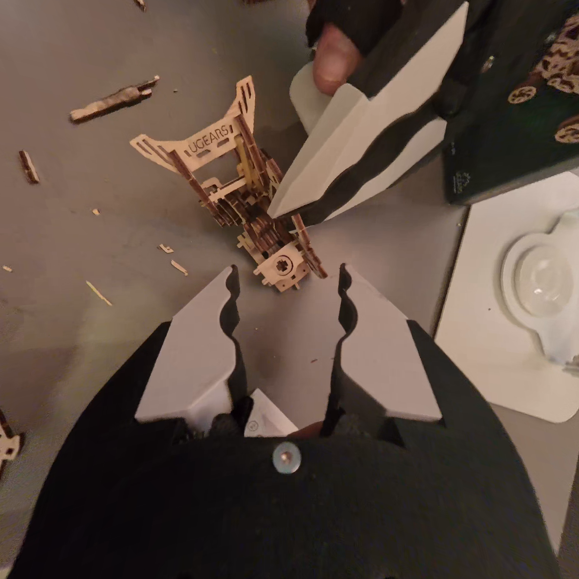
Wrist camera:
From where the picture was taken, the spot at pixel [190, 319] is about 9.0 cm away.
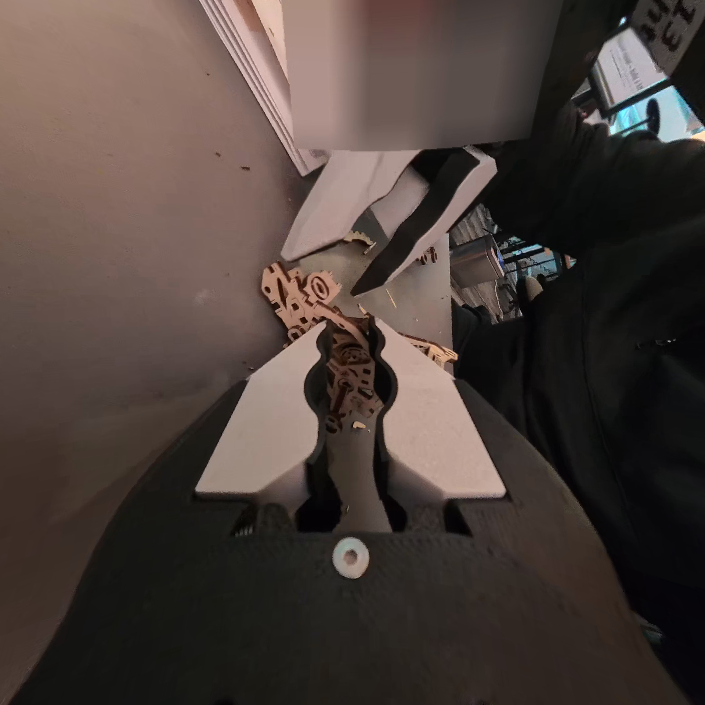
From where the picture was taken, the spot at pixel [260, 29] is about 16.6 cm away.
